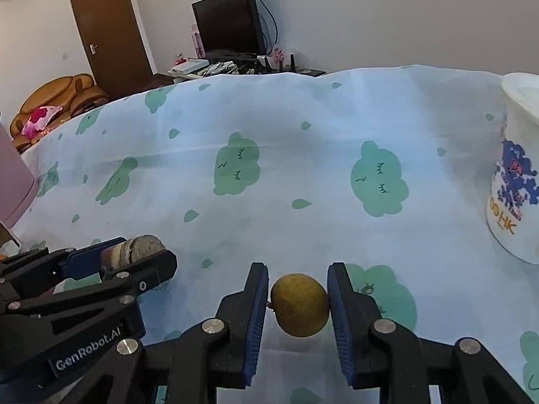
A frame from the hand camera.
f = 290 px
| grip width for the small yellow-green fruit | 2.3 cm. |
